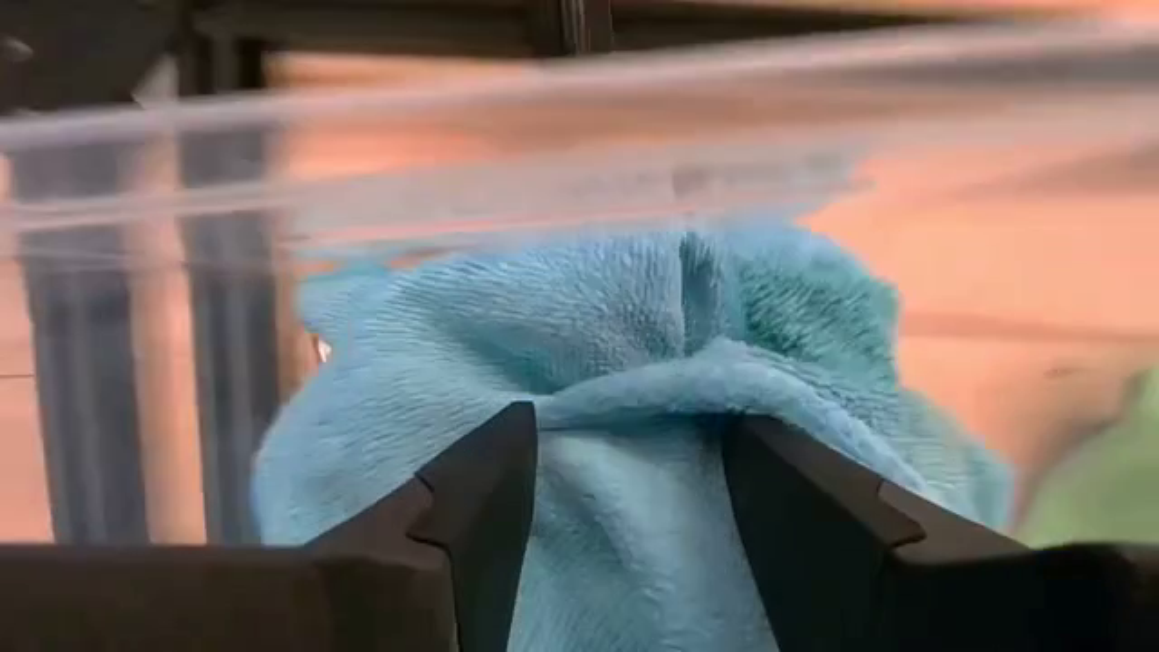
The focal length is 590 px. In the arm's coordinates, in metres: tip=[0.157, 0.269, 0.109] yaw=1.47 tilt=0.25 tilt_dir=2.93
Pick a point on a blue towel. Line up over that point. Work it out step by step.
Blue towel: at (654, 328)
Where the gripper would land: (636, 430)
Offset right in the picture ≈ 0.005 m
Offset up in the picture ≈ 0.019 m
Picture right, in the arm's axes = (cos(yaw), sin(yaw)) = (cos(1.47), sin(1.47)) = (0.101, 0.995)
Picture up, in the arm's axes = (-sin(yaw), cos(yaw)) = (-0.995, 0.101)
Move = offset right × picture right + offset up × picture up = 0.005 × (0.101, 0.995) + 0.019 × (-0.995, 0.101) = (-0.018, 0.007) m
New position = tip + move = (0.157, 0.269) + (-0.018, 0.007) = (0.139, 0.276) m
Distance to move = √((-0.018)² + 0.007²) = 0.019 m
Already lined up (within 0.02 m)? 0.019 < 0.02, so yes
